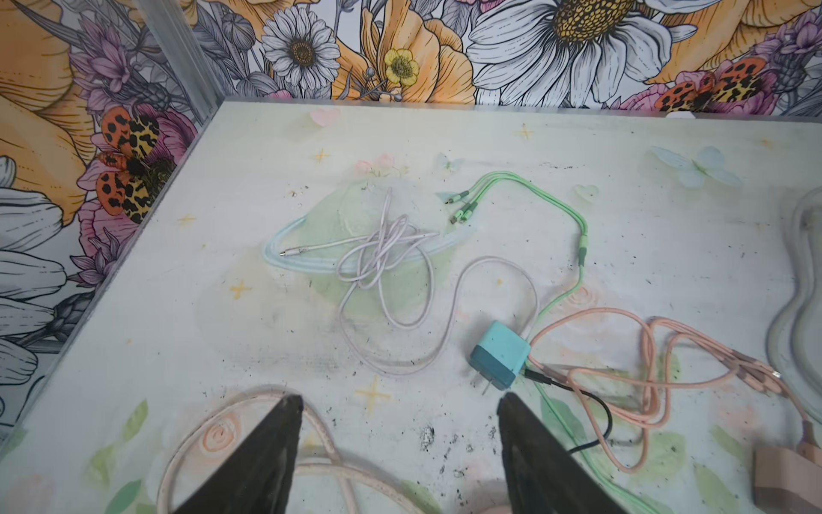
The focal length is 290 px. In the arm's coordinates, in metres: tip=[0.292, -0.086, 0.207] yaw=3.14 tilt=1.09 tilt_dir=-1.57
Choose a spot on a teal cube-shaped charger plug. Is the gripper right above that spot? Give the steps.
Teal cube-shaped charger plug: pixel (499, 351)
Where the gripper would land: (398, 448)
Gap right in the image ≈ 0.095 m
Gap up in the image ≈ 0.068 m
Image right, in the arm's axes = (cos(yaw), sin(yaw)) = (cos(3.14), sin(3.14)) = (-1.000, 0.002)
Image up, in the arm's axes = (-sin(yaw), cos(yaw)) = (-0.002, -1.000)
Move = gap right × image right + gap up × image up = 0.095 × (-1.000, 0.002) + 0.068 × (-0.002, -1.000) = (-0.095, -0.068) m
Goal = tip + move = (0.292, -0.086) + (-0.095, -0.068) = (0.197, -0.154) m
Length of the move = √((-0.095)² + (-0.068)²) = 0.117 m
Lined up (within 0.02 m)? 0.117 ≥ 0.02, so no
